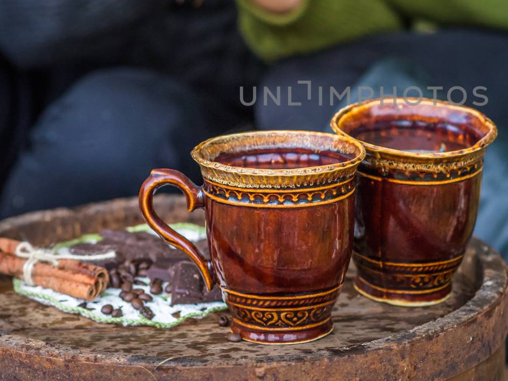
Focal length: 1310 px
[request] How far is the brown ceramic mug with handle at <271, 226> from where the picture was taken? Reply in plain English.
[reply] 63.9 centimeters from the camera.
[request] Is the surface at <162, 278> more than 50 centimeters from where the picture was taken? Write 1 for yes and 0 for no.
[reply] 1
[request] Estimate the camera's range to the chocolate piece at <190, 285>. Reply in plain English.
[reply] It's about 71.7 centimeters away.
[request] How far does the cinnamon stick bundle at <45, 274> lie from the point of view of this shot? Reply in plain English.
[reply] It's about 73.4 centimeters away.
